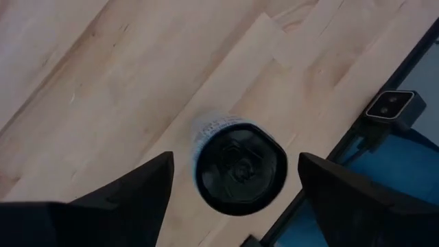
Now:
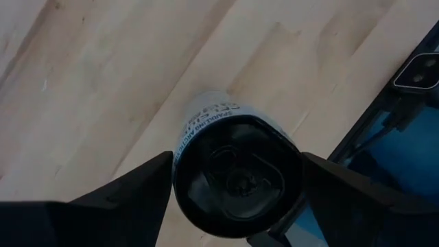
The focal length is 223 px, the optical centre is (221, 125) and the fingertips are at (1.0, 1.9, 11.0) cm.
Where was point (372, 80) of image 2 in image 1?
[348, 110]
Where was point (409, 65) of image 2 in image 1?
[377, 99]
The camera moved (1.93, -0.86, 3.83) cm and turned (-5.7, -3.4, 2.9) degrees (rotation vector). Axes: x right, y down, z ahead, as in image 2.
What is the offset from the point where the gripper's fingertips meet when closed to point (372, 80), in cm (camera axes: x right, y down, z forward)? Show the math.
Match in image 1: (348, 110)
Lens distortion: small
Without the rotation = (348, 110) rotated by (5.7, 3.4, -2.9) degrees = (366, 79)
Shift in x = 366 - 372 = -6 px, too small to triangulate
Depth ~ 26.8 cm
Right of the camera ~ 18.4 cm
Down from the camera ~ -5.5 cm
Offset = (right, down, depth) - fingertips = (18.4, -5.5, 26.8) - (1.0, 1.9, 11.0) = (17.4, -7.4, 15.8) cm
Between the fingers? no
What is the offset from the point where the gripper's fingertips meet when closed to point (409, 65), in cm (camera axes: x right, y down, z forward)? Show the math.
Match in image 1: (377, 99)
Lens distortion: small
Without the rotation = (377, 99) rotated by (5.7, 3.4, -2.9) degrees = (399, 66)
Shift in x = 399 - 409 = -10 px
Pixels from centre = 399 - 221 = 178 px
Depth = (focal length * move right - pixels from centre * move ahead) / shift = (223 * 1.93 - 178 * 3.83) / (-10) = (430.39 - 681.74) / (-10) = -251.35 / (-10) = 25.1 cm
Right of the camera ~ 21.5 cm
Down from the camera ~ -6.9 cm
Offset = (right, down, depth) - fingertips = (21.5, -6.9, 25.1) - (1.0, 1.9, 11.0) = (20.5, -8.8, 14.1) cm
Between the fingers? no
